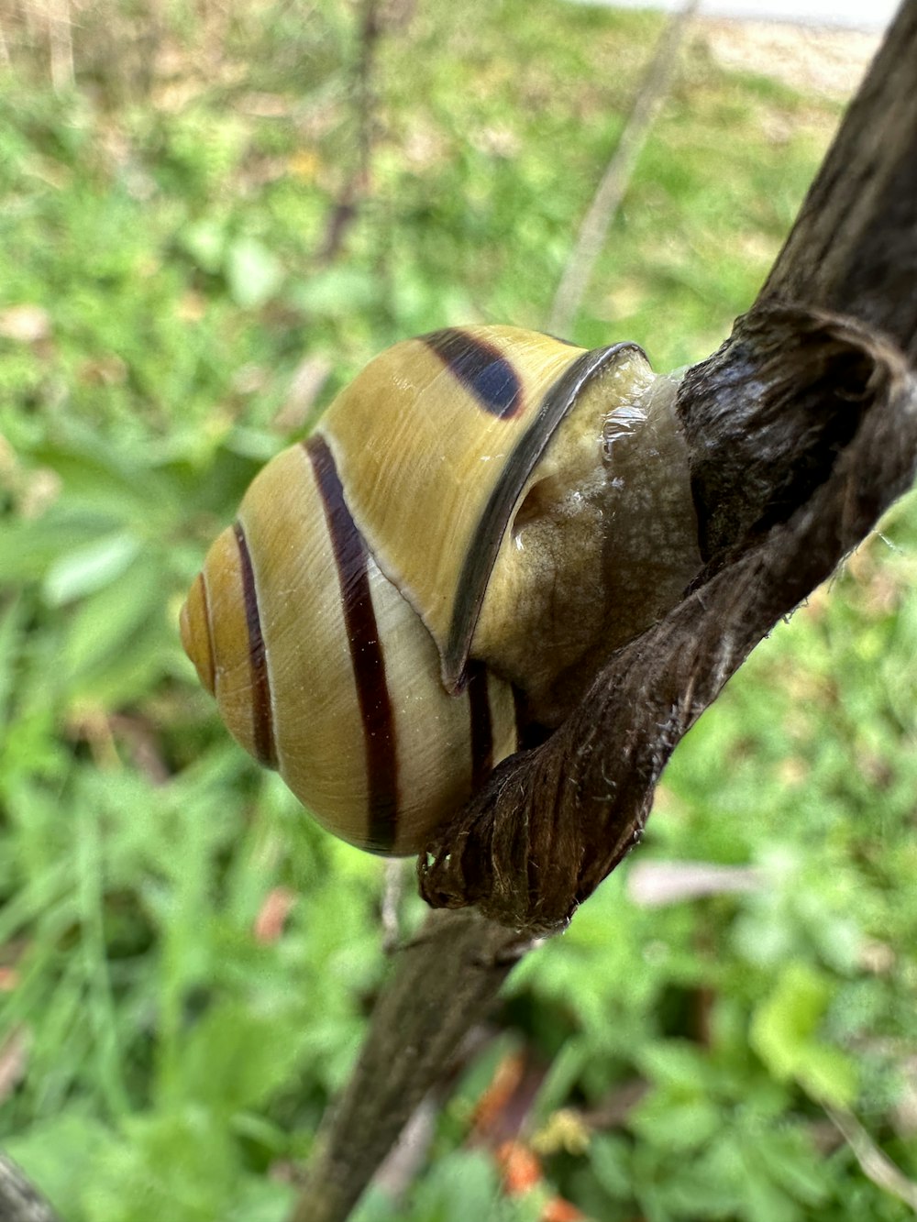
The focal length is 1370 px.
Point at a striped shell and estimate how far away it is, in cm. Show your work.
Pixel: (442, 569)
Opposite edges: (262, 760), (644, 357)
Span in pixels = sqrt((644 - 262)^2 + (760 - 357)^2) = 555 px
Physical span ≈ 2.0 cm
Depth = focal length * physical span / span in pixels = 1370 * 2.0 / 555 = 4.9 cm
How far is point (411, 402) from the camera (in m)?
0.050
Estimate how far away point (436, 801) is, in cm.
4.9
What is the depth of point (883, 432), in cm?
3.4
